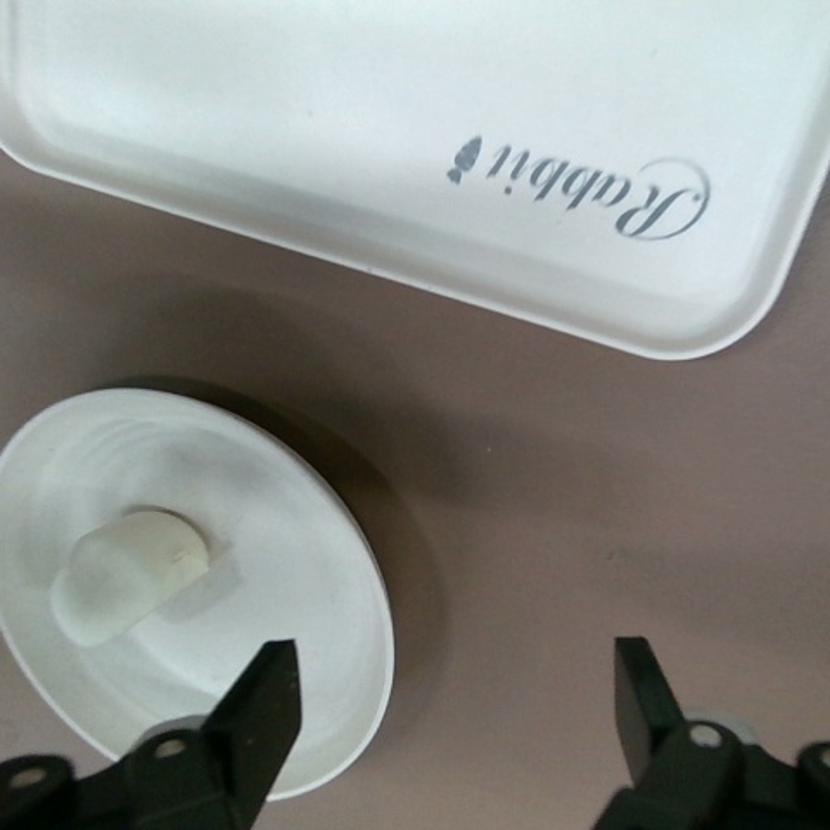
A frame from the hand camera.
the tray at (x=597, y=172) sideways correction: 4.4 centimeters right
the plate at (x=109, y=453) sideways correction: 15.8 centimeters left
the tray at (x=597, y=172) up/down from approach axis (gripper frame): 13.4 centimeters up
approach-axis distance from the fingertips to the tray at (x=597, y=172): 7.3 centimeters
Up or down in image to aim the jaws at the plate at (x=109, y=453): up
